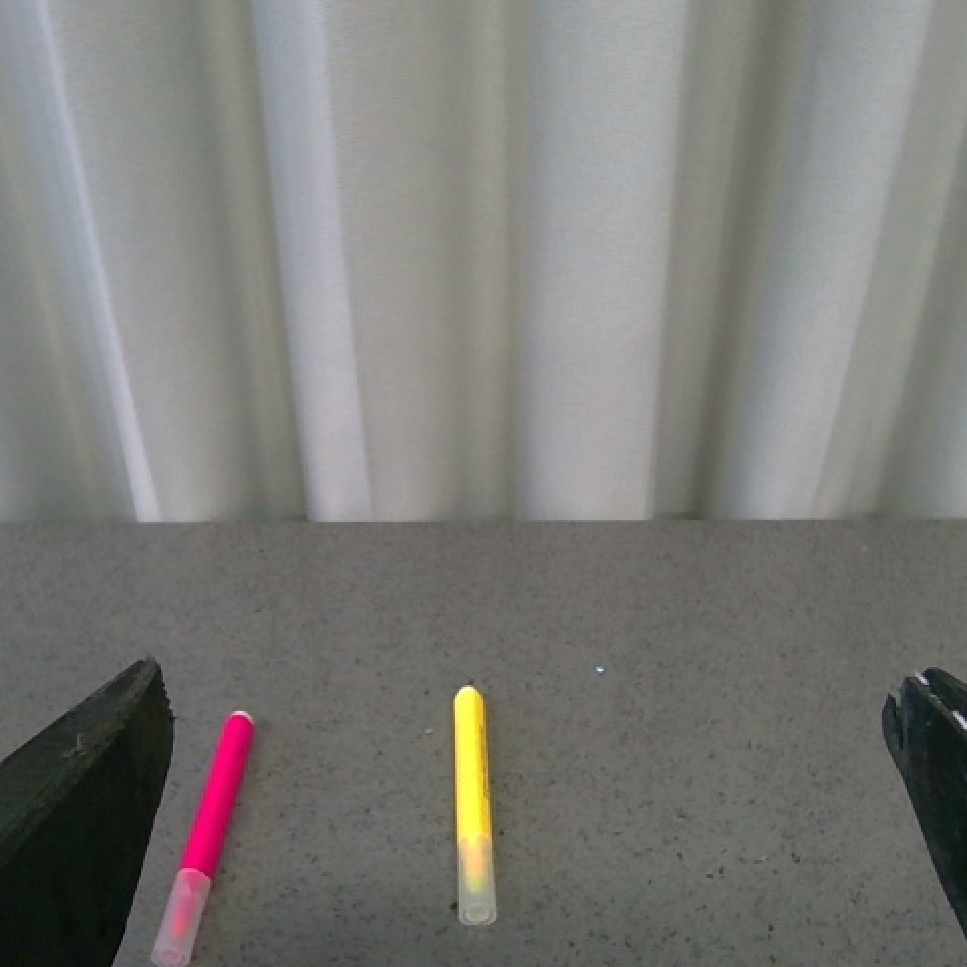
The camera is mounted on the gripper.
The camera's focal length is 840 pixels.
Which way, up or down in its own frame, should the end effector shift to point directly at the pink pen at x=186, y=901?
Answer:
Down
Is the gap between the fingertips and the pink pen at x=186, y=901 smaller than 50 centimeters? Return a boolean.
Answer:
True
